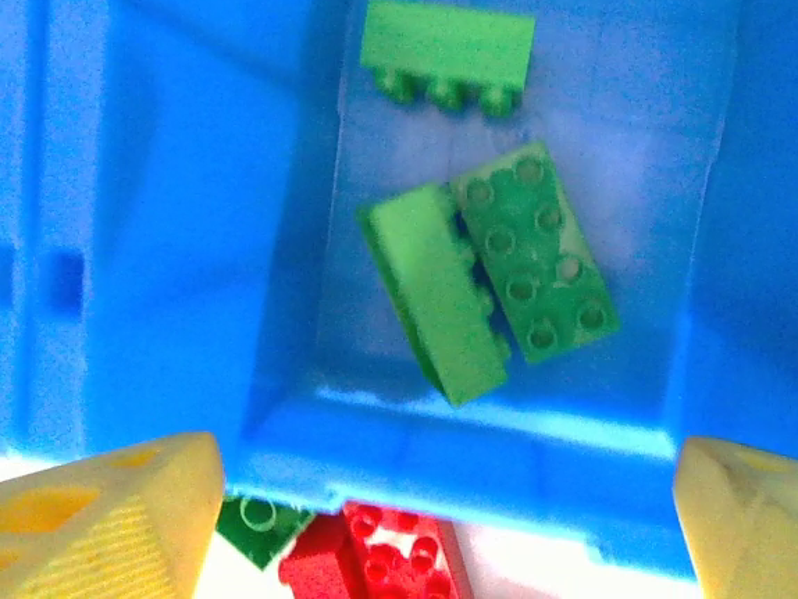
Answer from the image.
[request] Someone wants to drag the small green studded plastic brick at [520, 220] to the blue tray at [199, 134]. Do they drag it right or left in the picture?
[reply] Left
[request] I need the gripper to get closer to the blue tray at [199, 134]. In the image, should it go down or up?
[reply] Up
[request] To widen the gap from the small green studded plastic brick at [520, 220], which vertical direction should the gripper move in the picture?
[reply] Down
